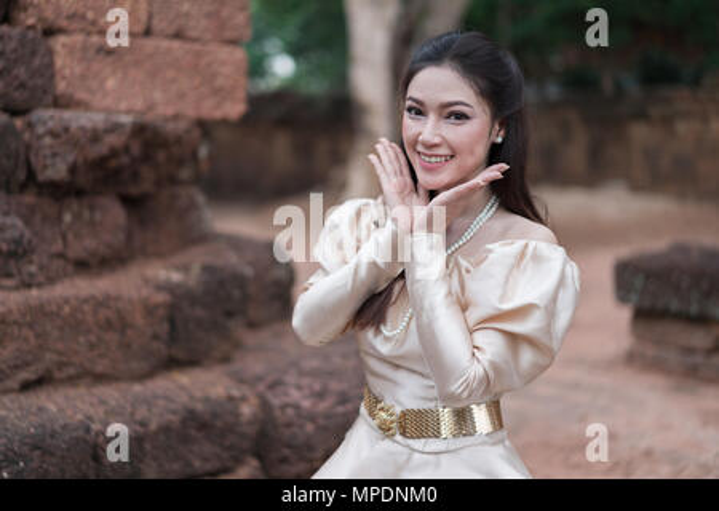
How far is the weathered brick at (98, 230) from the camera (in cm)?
320.1
